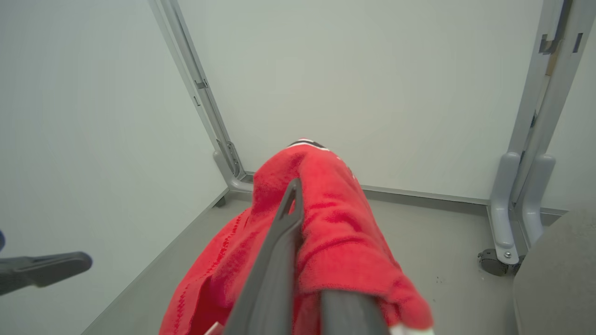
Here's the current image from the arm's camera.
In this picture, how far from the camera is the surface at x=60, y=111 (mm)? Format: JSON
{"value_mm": 501}
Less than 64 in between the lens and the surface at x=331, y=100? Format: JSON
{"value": true}
